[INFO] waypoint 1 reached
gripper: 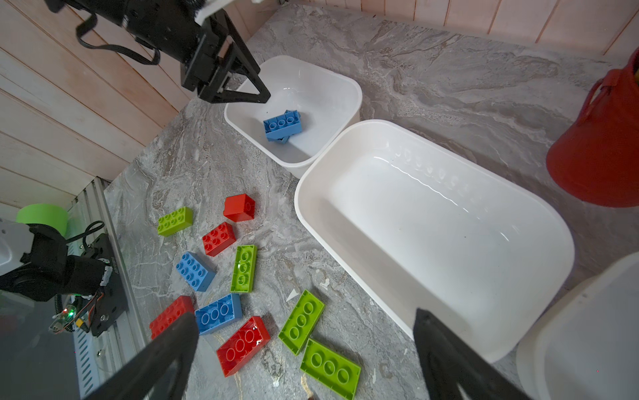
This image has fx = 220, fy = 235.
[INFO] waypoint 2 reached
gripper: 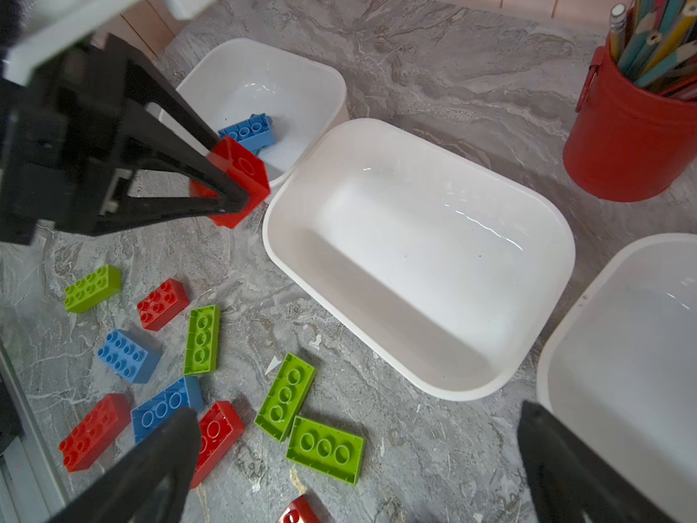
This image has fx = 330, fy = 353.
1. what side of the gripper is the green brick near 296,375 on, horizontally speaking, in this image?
Left
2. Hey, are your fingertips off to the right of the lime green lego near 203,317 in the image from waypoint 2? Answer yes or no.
Yes
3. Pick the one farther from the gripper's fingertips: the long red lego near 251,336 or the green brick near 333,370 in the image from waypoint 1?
The long red lego
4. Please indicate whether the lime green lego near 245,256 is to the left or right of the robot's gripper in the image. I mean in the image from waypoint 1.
Left
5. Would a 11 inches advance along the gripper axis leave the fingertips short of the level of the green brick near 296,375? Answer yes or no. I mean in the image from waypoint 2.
No
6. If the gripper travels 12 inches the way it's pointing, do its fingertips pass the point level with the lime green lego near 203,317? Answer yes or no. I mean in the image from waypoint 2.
Yes
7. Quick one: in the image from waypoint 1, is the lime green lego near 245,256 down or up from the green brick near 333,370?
Up
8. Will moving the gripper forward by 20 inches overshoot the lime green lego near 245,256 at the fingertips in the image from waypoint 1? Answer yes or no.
Yes
